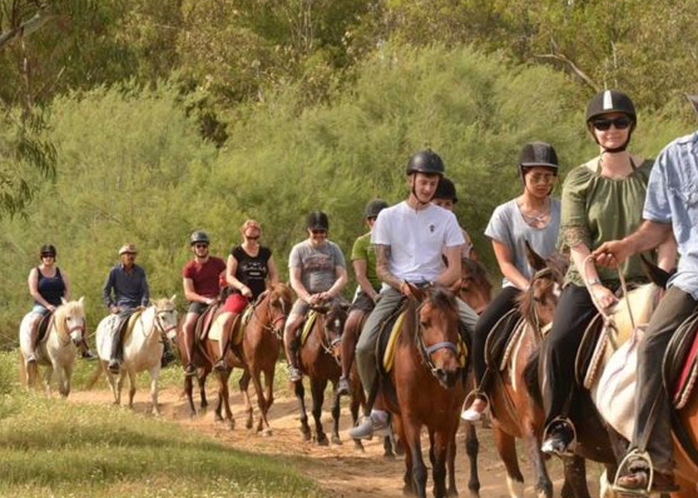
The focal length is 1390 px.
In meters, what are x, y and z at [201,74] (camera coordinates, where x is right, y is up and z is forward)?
(-5.19, 6.14, 49.06)

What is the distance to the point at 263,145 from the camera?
1361 inches

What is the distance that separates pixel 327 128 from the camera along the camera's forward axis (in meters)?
34.9

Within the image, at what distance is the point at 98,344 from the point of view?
80.4ft

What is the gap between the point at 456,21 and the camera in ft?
161

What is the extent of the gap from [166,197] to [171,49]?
813 inches

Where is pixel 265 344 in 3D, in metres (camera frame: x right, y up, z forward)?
(-1.24, -1.42, 20.53)

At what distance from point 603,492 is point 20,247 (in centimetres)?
2550

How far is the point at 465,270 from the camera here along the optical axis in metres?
14.3

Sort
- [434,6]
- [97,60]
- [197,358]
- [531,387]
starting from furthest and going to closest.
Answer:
1. [434,6]
2. [197,358]
3. [97,60]
4. [531,387]

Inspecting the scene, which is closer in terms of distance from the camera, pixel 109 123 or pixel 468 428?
pixel 468 428

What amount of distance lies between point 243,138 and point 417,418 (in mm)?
25213

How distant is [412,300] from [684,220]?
4988mm

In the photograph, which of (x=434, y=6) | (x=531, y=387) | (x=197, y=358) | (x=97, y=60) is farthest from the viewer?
(x=434, y=6)

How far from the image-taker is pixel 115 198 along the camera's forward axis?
106 ft

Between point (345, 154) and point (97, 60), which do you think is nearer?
point (97, 60)

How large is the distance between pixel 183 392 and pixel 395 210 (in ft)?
51.6

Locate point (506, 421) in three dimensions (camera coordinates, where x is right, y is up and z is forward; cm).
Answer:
(125, -136, 1094)

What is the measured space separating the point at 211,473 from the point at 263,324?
7454 millimetres

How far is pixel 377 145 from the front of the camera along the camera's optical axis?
33.4 m

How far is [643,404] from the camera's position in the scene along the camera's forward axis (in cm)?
683

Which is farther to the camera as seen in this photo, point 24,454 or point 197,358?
point 197,358

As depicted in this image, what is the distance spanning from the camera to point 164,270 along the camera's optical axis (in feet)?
97.4
